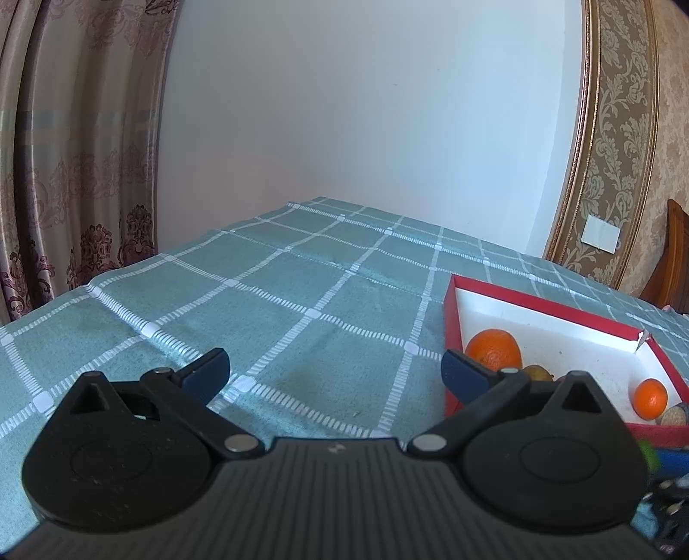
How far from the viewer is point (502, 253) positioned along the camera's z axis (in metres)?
0.601

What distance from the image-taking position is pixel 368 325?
0.279 m

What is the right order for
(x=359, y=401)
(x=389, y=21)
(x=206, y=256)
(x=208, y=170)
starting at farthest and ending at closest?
(x=208, y=170)
(x=389, y=21)
(x=206, y=256)
(x=359, y=401)

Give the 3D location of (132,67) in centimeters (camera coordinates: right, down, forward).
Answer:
(-57.7, -58.3, 63.4)

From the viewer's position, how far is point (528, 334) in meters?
0.297

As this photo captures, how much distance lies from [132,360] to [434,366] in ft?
0.730

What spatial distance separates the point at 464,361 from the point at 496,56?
95.0cm

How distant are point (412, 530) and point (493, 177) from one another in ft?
3.107

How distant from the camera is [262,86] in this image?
77.2cm

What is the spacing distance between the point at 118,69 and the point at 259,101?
1.397 ft

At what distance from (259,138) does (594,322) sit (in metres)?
0.872

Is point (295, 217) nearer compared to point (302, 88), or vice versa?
point (295, 217)

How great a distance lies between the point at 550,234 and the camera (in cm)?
77.5

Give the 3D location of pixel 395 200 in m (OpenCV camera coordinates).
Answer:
(0.165, -0.202, 0.869)

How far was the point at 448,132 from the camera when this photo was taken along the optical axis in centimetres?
78.4

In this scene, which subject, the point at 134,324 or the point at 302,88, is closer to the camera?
the point at 134,324

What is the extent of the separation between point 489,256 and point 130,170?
0.997 m

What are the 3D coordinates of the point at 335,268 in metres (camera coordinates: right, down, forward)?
(-0.001, -0.006, 0.375)

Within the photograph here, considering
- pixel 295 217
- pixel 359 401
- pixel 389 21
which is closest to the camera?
pixel 359 401

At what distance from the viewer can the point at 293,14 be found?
0.682 m

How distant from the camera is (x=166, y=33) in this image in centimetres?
66.3

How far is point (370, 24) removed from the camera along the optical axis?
685 mm

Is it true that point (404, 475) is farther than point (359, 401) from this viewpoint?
No
